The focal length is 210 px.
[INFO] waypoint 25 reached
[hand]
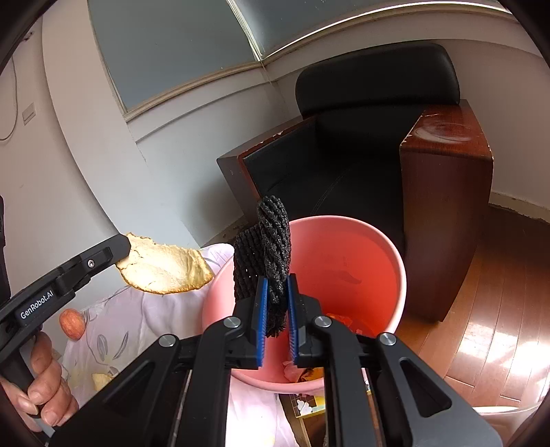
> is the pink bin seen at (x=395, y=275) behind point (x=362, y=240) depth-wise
No.
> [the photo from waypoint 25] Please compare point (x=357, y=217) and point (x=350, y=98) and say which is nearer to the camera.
Point (x=357, y=217).
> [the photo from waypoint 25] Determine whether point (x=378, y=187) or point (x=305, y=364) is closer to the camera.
Point (x=305, y=364).
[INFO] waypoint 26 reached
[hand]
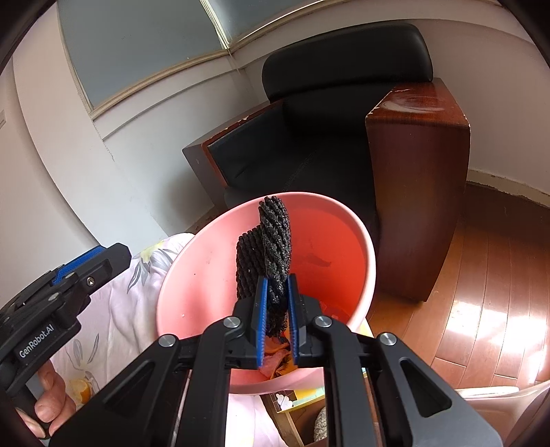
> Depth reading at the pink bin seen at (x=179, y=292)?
223 millimeters.
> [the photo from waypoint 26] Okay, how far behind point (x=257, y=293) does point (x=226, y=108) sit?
1093 millimeters.
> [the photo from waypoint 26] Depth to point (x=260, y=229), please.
150 millimeters.
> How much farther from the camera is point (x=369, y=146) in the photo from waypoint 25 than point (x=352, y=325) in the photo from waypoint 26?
640 millimeters.
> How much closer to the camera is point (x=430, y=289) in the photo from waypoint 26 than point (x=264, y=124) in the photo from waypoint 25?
860 millimeters.
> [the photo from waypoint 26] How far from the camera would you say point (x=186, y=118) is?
1038 millimeters.
